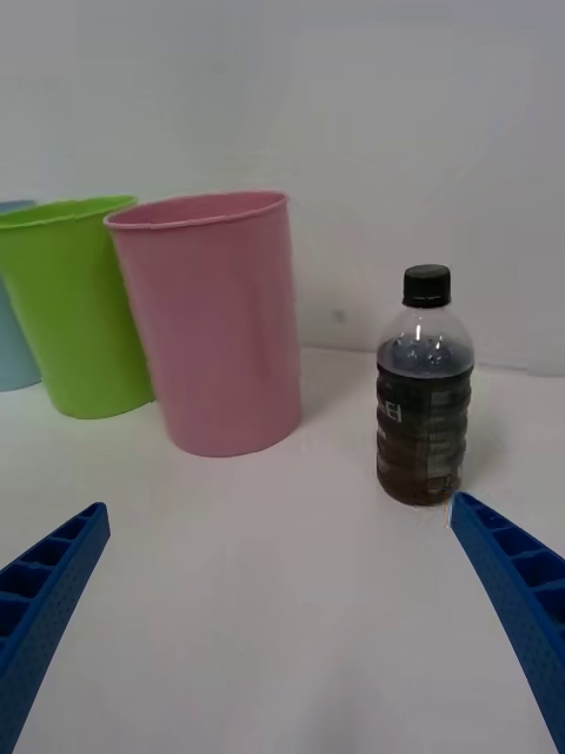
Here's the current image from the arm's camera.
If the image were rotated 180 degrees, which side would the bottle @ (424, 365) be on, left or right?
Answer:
left
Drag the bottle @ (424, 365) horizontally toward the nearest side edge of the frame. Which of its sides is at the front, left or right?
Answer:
right
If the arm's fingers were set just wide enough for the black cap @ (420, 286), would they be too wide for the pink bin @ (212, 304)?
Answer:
no
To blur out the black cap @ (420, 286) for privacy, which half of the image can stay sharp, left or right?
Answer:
left
